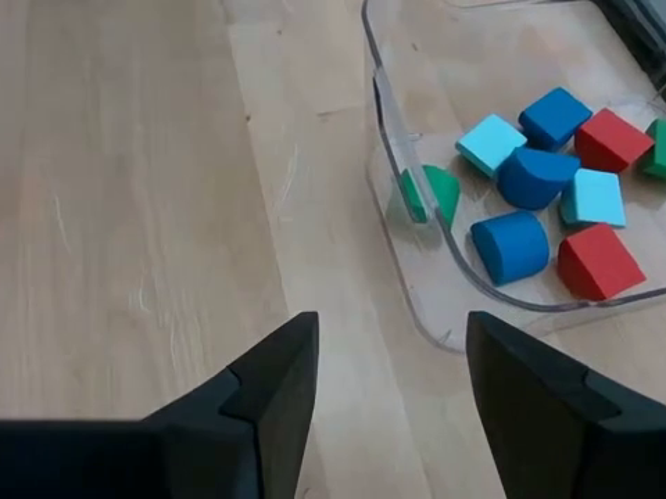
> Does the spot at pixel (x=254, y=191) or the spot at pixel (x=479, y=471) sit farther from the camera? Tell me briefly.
The spot at pixel (x=254, y=191), by depth.
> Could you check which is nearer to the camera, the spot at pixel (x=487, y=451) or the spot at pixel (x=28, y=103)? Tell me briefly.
The spot at pixel (x=487, y=451), by the look of it.
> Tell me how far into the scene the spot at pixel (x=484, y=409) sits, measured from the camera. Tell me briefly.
93 mm, roughly.
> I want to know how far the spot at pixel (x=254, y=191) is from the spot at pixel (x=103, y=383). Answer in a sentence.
They're about 133 mm apart.
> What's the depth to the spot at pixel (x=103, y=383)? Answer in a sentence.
I'd say 228 mm.
